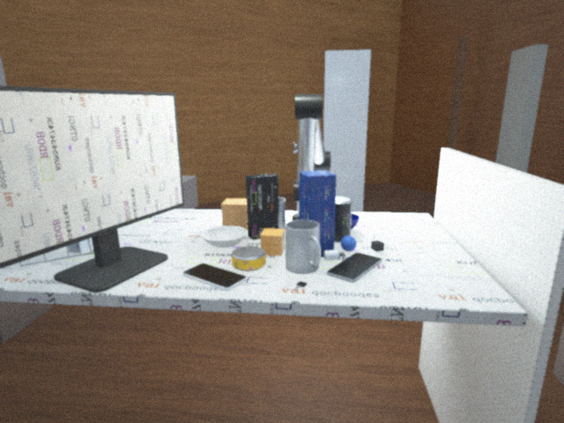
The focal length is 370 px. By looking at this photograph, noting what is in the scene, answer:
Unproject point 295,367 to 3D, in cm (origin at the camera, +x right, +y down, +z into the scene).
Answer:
(5.7, 64.8, 153.6)

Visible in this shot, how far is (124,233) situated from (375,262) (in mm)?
769

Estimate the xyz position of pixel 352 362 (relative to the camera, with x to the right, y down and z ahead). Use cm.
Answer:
(30.0, 63.9, 155.9)

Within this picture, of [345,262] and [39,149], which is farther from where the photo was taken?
[345,262]

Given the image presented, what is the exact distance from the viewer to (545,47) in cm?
201.1

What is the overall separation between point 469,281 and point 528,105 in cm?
178.3

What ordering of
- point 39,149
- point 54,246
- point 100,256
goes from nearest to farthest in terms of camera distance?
point 39,149 < point 54,246 < point 100,256

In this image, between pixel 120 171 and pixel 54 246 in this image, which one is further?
pixel 120 171

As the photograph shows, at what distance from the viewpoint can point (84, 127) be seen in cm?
79.1

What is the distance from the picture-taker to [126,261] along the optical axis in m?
0.92

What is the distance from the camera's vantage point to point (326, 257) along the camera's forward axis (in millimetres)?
928

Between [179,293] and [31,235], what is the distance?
0.30 meters

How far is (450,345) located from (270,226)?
0.68m

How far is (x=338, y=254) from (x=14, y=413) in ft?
4.31

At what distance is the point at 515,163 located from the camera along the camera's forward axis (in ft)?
7.18

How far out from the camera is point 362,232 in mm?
1150

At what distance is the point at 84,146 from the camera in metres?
0.80

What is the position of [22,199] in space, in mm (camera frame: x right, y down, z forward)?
(-490, -22, 697)

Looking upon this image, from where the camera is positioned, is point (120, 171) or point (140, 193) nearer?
point (120, 171)

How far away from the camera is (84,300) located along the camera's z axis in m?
0.79

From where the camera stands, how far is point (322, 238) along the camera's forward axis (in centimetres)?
94.6

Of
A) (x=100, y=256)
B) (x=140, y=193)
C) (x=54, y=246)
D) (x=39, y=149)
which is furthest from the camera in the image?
(x=140, y=193)

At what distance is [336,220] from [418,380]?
852mm
